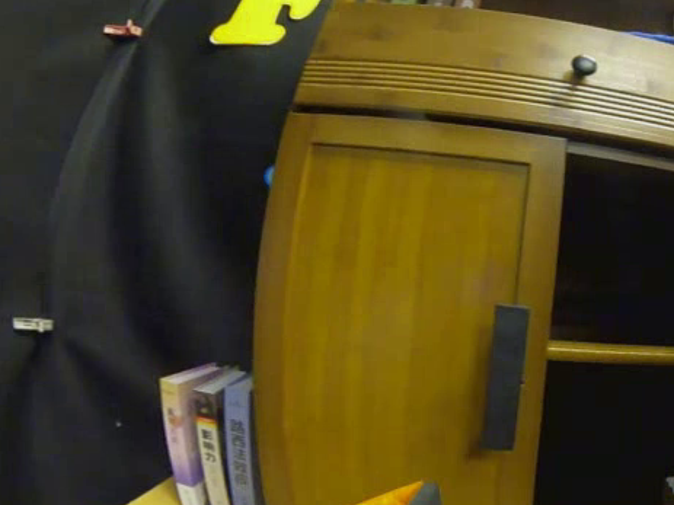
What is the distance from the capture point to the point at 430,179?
1.417 ft

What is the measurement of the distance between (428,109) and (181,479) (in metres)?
0.655

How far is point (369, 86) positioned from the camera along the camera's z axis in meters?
0.455

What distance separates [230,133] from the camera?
0.962 m

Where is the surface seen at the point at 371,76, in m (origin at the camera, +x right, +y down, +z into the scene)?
(0.023, -0.204, 0.456)

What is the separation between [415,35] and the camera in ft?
1.482

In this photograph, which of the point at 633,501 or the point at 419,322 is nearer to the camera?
the point at 419,322

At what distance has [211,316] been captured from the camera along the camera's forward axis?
3.118 ft

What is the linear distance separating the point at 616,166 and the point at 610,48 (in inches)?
6.04

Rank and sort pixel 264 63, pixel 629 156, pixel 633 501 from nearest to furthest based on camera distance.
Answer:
pixel 629 156, pixel 633 501, pixel 264 63

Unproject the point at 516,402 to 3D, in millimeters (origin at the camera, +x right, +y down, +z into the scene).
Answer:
(150, 153, 371)

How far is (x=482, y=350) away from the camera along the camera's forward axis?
413mm

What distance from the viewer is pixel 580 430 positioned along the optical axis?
0.696 meters

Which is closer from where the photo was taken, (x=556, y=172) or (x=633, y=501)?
(x=556, y=172)

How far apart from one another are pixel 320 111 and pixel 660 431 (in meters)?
0.773

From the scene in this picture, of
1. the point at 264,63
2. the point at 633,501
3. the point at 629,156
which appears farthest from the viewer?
the point at 264,63

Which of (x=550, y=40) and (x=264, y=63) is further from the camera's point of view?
(x=264, y=63)

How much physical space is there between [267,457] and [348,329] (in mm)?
189

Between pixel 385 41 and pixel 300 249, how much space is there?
260mm

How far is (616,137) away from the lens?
0.383 m

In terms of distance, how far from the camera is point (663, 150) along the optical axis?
14.74 inches

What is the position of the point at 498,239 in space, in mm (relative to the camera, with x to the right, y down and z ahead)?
(149, -14, 412)

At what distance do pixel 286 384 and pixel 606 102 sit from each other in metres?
0.457
